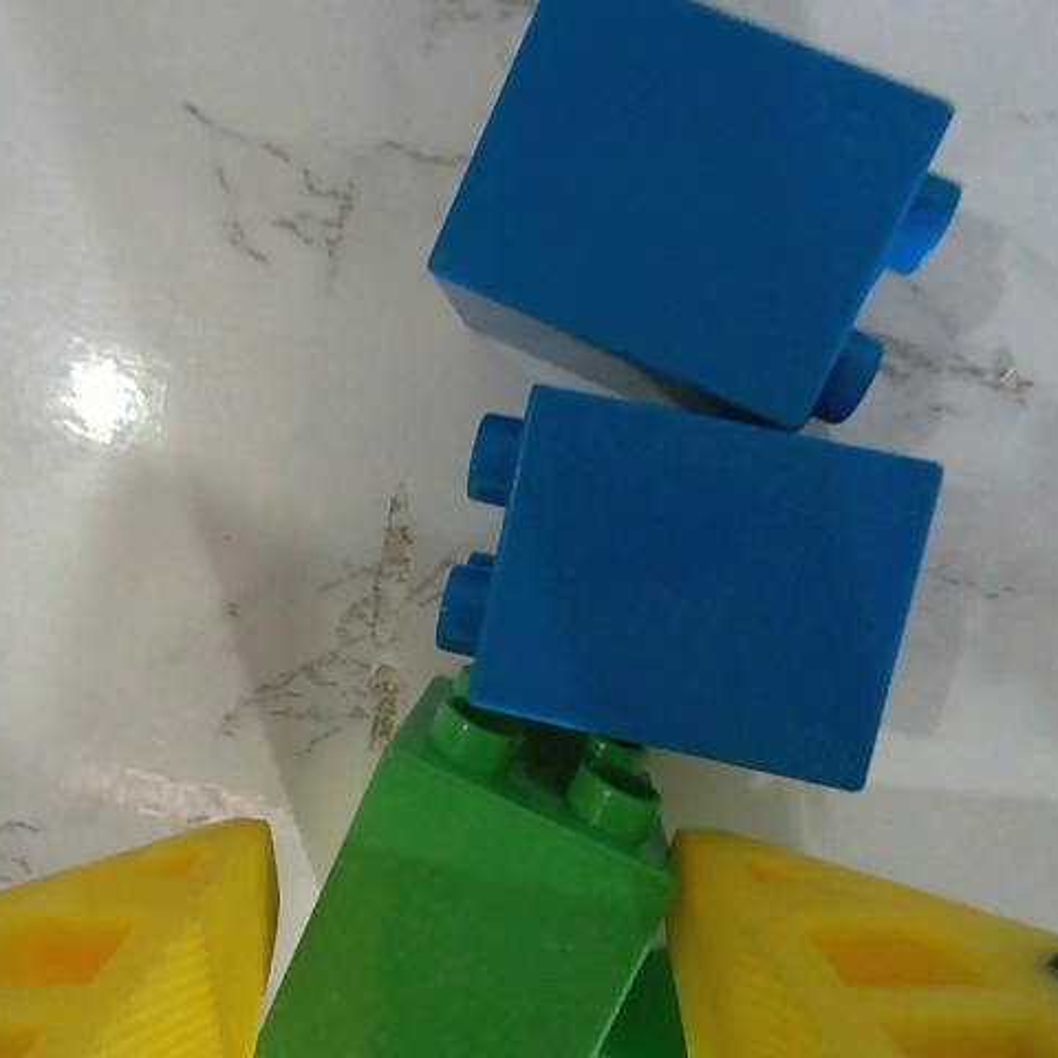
To bring the glossy blue lego near (697, 585) to the green lego near (486, 920), should the robot move it toward the left or the right side of the image?
Answer: Left.
Is the glossy blue lego near (697, 585) less than 0.6 in wide from edge to edge? Yes or no?
Answer: No.
Looking at the frame, which way is the green lego near (486, 920) from the glossy blue lego near (697, 585), up or down?
Answer: Down.
